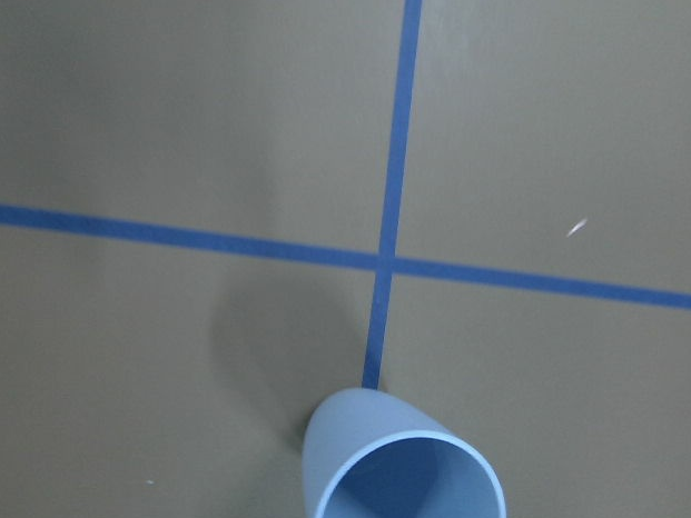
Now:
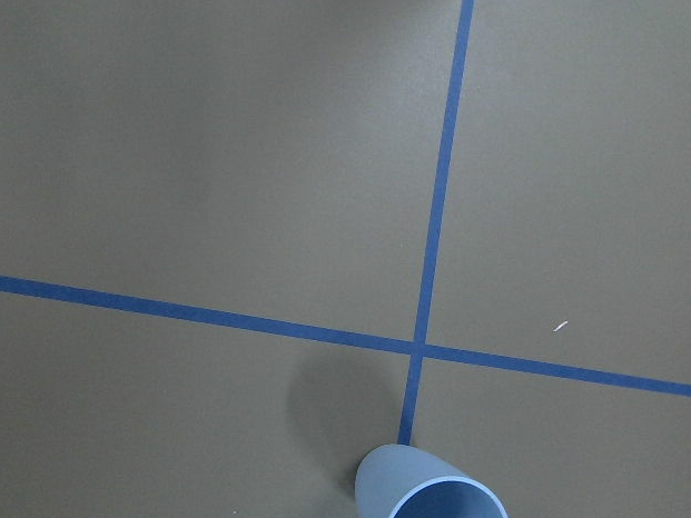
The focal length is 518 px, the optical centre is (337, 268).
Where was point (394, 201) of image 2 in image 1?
[347, 63]
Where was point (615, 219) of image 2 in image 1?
[647, 86]
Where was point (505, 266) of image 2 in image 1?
[501, 150]
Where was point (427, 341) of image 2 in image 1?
[398, 253]
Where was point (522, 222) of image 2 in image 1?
[523, 91]
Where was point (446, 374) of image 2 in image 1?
[424, 295]
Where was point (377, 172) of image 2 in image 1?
[322, 22]
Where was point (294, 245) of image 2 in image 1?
[208, 125]
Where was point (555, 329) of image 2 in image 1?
[568, 233]
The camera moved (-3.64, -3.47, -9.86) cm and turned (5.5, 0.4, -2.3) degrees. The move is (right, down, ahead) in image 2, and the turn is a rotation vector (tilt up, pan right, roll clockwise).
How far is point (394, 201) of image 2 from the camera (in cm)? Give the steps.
Match in image 1: (347, 63)
Lens distortion: small
With the camera's turn undone = (347, 63) rotated by (-5.5, -0.4, 2.3) degrees = (350, 119)
Shift in y = 119 - 201 = -82 px
Pixels from centre = 119 - 268 = -149 px
Depth = (focal length * move down - pixels from centre * move ahead) / shift = (518 * (-3.47) - (-149) * (-9.86)) / (-82) = (-1797.46 - 1469.14) / (-82) = -3266.6 / (-82) = 39.8 cm
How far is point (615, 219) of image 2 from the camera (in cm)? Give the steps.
Match in image 1: (647, 86)
Lens distortion: small
With the camera's turn undone = (647, 86) rotated by (-5.5, -0.4, 2.3) degrees = (640, 153)
Shift in y = 153 - 219 = -66 px
Pixels from centre = 153 - 268 = -115 px
Depth = (focal length * move down - pixels from centre * move ahead) / shift = (518 * (-3.47) - (-115) * (-9.86)) / (-66) = (-1797.46 - 1133.9) / (-66) = -2931.36 / (-66) = 44.4 cm
